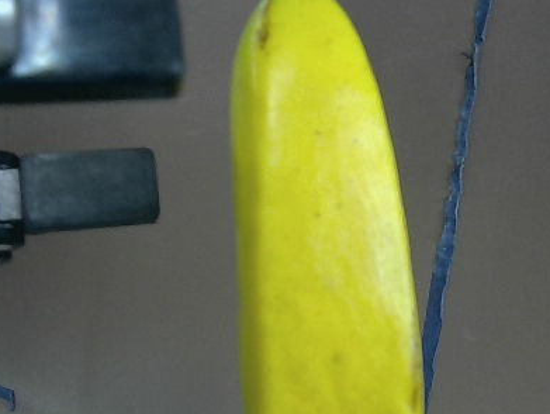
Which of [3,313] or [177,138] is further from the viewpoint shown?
[3,313]

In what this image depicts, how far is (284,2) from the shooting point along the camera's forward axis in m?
0.121

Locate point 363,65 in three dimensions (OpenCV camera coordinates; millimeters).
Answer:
(16, -26, 119)

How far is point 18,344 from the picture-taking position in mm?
527

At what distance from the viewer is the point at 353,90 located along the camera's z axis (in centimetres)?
11.5

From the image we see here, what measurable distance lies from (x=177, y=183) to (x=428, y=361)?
8.13 inches

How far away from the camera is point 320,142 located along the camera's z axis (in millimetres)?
111

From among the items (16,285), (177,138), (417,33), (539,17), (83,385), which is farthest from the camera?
(16,285)

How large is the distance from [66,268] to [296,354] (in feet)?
1.412

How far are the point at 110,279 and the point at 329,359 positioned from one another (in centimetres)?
40.0

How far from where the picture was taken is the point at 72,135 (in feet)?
1.658

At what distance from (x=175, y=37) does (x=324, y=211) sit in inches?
1.98

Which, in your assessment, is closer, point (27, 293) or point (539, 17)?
point (539, 17)

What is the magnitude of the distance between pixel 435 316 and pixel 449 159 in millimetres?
90

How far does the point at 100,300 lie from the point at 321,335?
408 millimetres

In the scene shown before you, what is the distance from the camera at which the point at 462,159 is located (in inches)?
14.51

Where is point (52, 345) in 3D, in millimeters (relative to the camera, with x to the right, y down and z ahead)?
(-176, 110, 509)

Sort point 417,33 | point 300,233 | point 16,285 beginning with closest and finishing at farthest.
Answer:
point 300,233 → point 417,33 → point 16,285

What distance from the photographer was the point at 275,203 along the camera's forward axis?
0.109m

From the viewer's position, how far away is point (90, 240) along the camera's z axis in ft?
1.620

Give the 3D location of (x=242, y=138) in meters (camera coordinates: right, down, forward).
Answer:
(-0.006, -0.012, 0.115)

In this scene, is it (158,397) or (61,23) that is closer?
(61,23)

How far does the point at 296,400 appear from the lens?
4.26 inches
